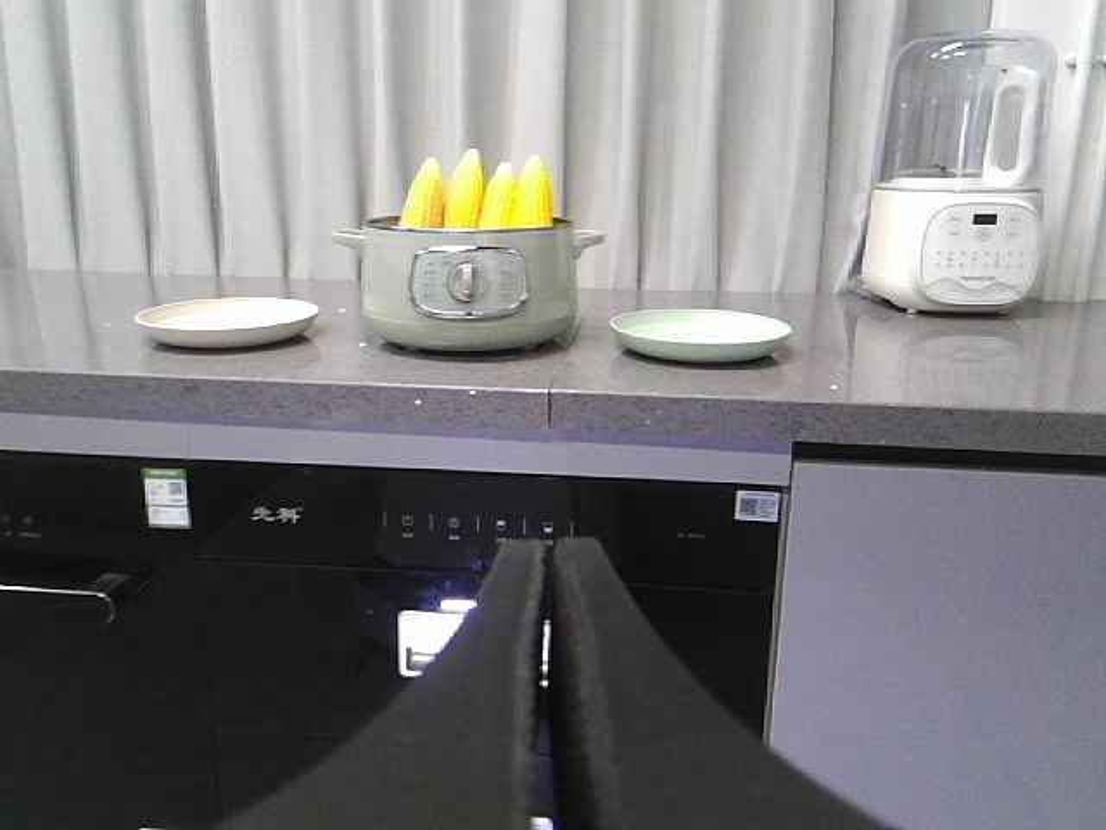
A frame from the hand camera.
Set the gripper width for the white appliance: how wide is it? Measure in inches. 8.4
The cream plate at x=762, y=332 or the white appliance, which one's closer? cream plate
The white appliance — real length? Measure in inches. 14.2
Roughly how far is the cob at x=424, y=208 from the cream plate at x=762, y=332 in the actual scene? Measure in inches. 16.4
